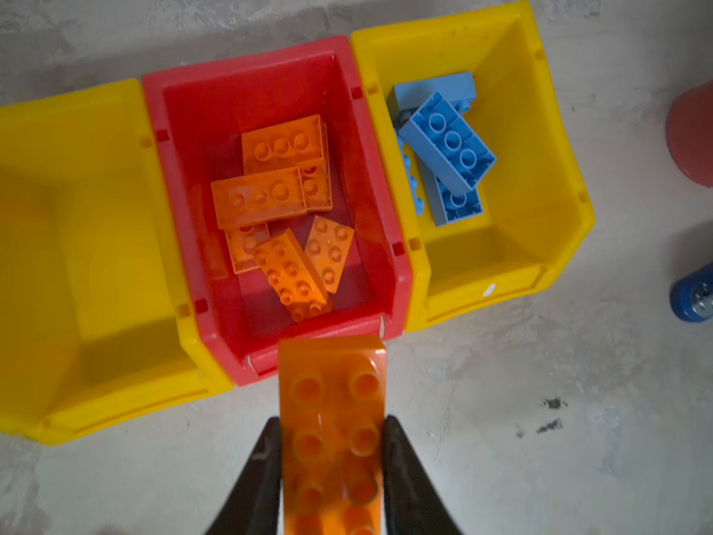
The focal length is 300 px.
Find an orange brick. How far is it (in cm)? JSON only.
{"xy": [331, 384], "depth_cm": 8.3}
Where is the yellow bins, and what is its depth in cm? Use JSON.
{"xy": [34, 231], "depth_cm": 20.5}
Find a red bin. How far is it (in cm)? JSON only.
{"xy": [253, 96], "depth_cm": 19.4}
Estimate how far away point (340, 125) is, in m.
0.20
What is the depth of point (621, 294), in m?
0.27
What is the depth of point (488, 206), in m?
0.26
